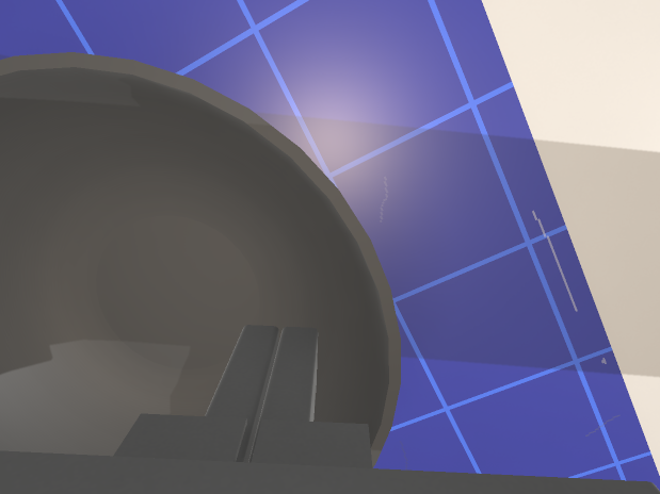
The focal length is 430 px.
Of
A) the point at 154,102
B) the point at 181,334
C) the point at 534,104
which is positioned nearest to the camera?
the point at 154,102

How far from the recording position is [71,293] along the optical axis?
158 mm

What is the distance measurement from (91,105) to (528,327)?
0.157 metres

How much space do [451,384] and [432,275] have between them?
0.150 feet

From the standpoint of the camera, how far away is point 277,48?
13.4 centimetres

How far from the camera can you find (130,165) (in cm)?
13.8

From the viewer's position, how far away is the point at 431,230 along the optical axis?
148 millimetres

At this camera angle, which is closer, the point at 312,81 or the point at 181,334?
the point at 312,81

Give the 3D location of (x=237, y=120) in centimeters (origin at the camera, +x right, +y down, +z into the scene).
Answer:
(-2.3, -3.1, 10.6)

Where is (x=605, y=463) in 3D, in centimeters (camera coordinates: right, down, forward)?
(10.9, 8.6, 17.2)

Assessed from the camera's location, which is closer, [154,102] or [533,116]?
[154,102]

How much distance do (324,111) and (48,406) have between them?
0.145m

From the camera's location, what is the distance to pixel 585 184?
0.141 metres

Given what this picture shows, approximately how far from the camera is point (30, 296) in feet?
0.503

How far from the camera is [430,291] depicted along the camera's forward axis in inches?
6.08

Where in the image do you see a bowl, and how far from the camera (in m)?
(159, 257), 0.153 m

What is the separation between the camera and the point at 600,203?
0.142 m

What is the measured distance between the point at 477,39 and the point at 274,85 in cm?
6.3
